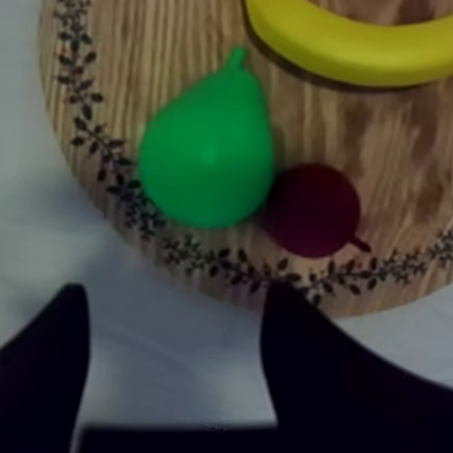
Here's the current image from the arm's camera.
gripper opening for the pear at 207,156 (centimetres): 7.5
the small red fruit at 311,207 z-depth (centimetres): 26.0
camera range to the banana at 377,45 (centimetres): 24.1
